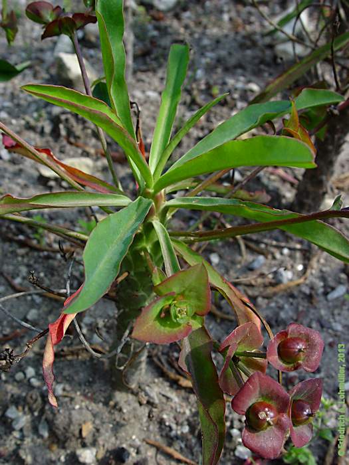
**Question:** Camera distance of the green leaf seen at x=258, y=119?
1) 0.323 metres
2) 0.072 metres
3) 0.152 metres
4) 0.034 metres
**Answer:** 1

**Question:** Find the depth of the red-tinged leaf seen at x=50, y=344.
1) 1.136 metres
2) 0.302 metres
3) 0.585 metres
4) 0.156 metres
**Answer:** 2

**Question:** Report the depth value at the flower cluster seen at x=268, y=392.
1) 0.154 metres
2) 0.458 metres
3) 0.266 metres
4) 0.790 metres
**Answer:** 3

